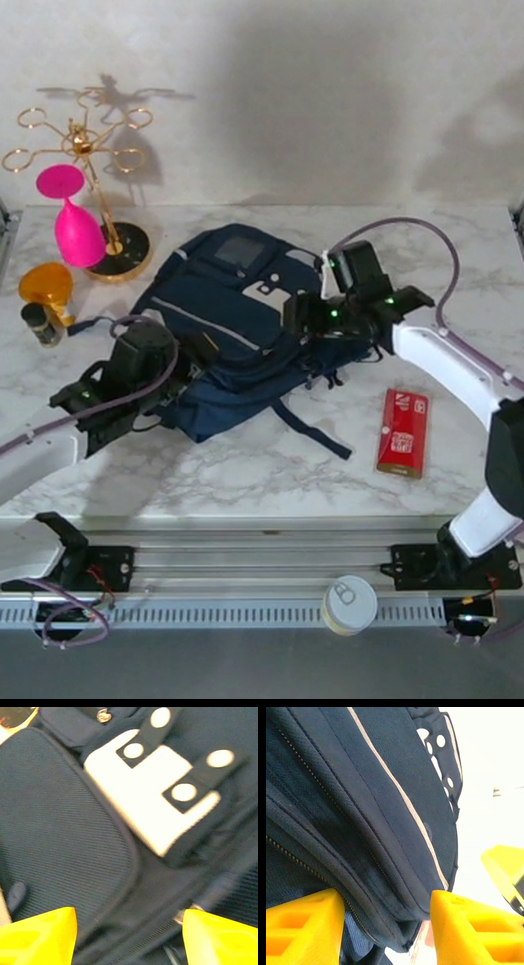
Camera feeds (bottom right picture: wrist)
<question>Report the horizontal and vertical correction that brings the gripper in line with the zipper near 296,860.</question>
<answer>left 0.034 m / up 0.026 m</answer>
